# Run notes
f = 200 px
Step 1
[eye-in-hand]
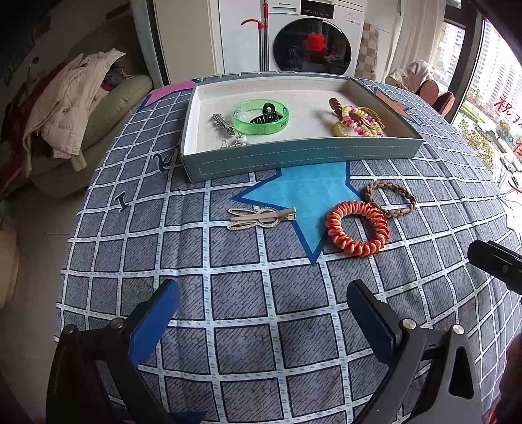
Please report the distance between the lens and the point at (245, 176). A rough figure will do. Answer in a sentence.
The point at (245, 176) sits about 191 mm away.
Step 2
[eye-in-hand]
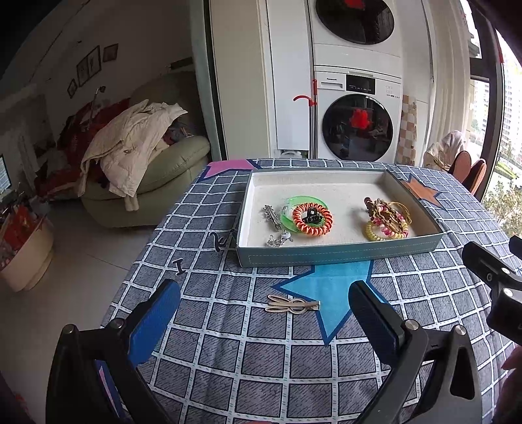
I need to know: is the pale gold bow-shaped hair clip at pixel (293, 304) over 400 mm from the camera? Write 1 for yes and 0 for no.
0
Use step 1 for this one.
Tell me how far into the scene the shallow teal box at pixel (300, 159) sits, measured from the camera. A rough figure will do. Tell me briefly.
Around 190 mm.
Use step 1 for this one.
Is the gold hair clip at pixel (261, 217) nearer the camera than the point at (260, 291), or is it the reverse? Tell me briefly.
Closer: the point at (260, 291)
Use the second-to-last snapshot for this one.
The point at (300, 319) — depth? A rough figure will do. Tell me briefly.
Close to 124 mm.
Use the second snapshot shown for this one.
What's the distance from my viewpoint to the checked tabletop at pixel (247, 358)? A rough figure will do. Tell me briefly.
Roughly 154 mm from the viewpoint.
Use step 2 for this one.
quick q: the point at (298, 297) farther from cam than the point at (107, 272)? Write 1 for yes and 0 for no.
0
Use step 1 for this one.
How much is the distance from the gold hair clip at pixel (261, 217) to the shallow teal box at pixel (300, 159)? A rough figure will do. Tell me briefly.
Looks like 75 mm.
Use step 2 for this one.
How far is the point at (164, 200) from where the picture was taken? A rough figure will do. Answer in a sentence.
Its depth is about 953 mm.
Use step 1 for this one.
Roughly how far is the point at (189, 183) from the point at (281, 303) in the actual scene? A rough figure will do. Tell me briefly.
140 mm or so.
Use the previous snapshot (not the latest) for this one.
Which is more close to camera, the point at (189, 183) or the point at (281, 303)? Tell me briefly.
The point at (281, 303).
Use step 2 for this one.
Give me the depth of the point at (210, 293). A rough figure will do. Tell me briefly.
Looks like 216 mm.
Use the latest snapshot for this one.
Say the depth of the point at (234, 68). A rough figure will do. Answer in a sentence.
It's 800 mm away.
